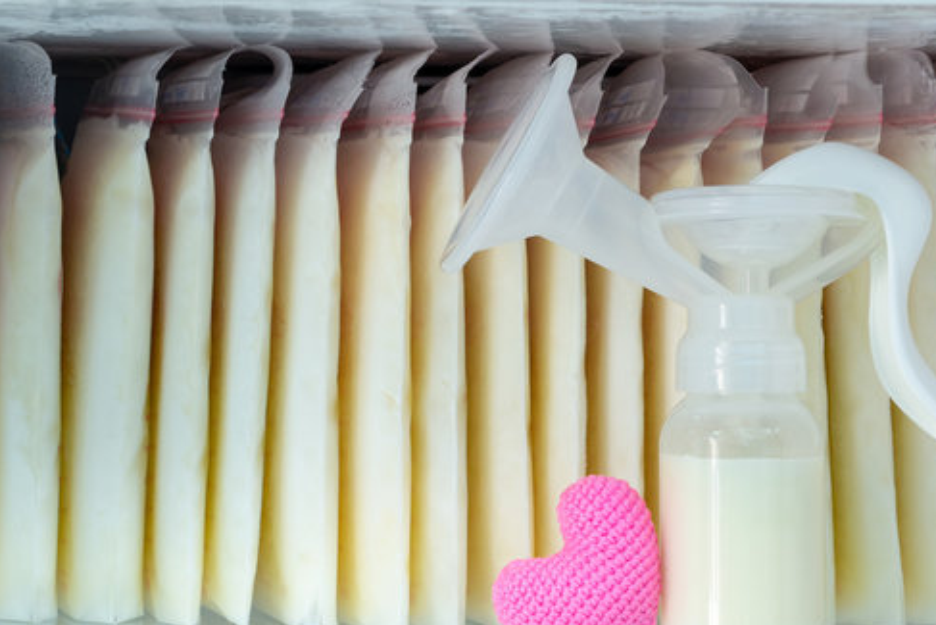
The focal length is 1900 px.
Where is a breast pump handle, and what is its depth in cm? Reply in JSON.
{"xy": [886, 275], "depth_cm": 63.5}
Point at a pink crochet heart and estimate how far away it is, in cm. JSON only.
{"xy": [587, 574], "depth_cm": 63.6}
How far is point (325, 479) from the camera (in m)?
0.674
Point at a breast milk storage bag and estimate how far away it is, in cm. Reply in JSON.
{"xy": [239, 335], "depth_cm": 67.7}
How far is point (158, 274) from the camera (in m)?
0.687
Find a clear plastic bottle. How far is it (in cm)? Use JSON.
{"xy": [740, 485], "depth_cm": 62.8}
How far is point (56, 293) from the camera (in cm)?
67.1
